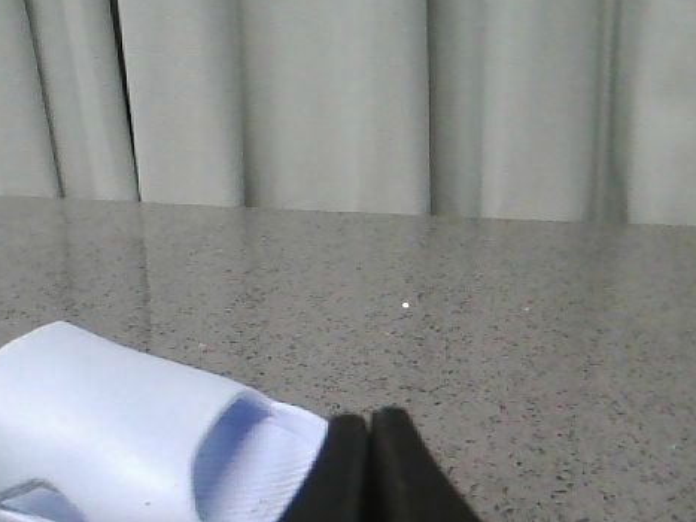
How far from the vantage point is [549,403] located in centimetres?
33.3

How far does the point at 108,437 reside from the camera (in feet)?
0.750

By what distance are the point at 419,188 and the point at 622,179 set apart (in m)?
0.173

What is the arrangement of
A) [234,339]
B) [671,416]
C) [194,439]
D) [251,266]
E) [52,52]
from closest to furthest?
[194,439], [671,416], [234,339], [251,266], [52,52]

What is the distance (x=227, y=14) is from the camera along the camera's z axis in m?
0.617

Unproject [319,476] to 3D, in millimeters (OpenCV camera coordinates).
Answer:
(-4, 27, 91)

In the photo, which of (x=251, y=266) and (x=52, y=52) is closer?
(x=251, y=266)

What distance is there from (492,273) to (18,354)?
1.064 feet

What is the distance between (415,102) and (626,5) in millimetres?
182

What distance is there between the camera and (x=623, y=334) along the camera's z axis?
1.321 feet

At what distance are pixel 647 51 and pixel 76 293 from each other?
46.3cm

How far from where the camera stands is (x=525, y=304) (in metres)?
0.444

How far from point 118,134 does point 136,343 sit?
317mm

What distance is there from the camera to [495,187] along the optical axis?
62.2 centimetres

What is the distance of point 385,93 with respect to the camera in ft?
1.984

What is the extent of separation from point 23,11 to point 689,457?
2.036 ft

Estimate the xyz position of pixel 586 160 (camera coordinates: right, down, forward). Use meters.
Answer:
(0.201, -0.085, 0.610)

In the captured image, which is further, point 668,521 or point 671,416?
point 671,416

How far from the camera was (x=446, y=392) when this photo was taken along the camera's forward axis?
13.48 inches

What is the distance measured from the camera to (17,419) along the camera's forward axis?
227 millimetres

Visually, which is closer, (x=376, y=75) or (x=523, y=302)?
(x=523, y=302)

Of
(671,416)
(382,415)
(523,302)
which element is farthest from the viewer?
(523,302)

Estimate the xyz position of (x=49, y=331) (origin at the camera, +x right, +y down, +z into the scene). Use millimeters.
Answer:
(-107, 25, 267)
